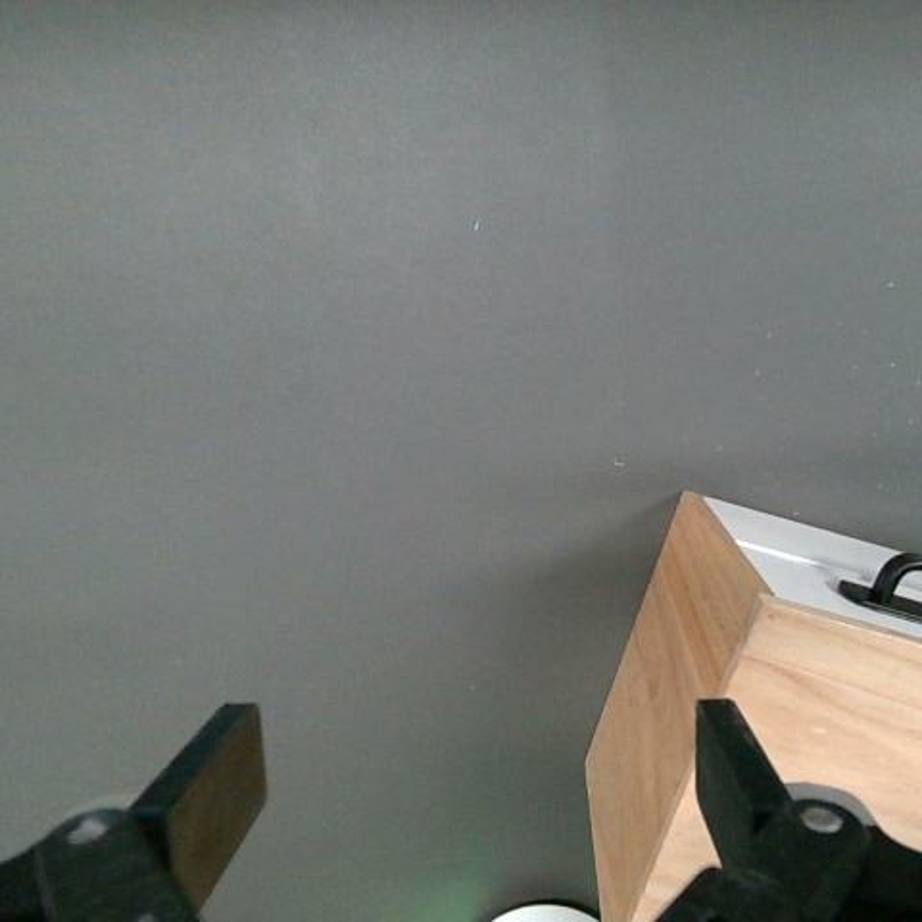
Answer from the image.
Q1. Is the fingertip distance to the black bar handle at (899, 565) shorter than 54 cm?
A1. yes

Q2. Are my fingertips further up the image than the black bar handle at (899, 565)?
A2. no

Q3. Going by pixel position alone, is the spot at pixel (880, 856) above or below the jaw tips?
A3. below

